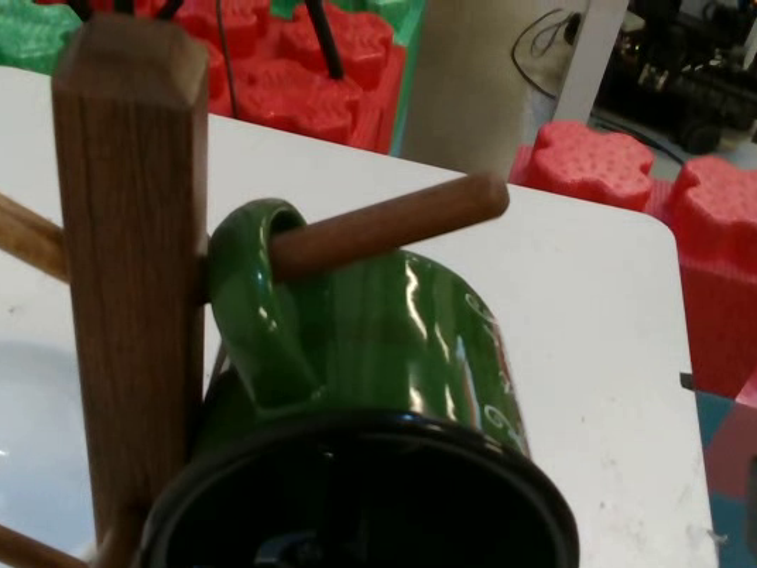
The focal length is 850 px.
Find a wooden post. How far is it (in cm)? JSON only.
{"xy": [129, 85], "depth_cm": 13.3}
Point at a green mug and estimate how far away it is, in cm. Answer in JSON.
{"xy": [383, 332], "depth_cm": 17.6}
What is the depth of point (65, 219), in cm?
14.8
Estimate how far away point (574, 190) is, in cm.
82.9
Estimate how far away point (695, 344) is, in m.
0.884
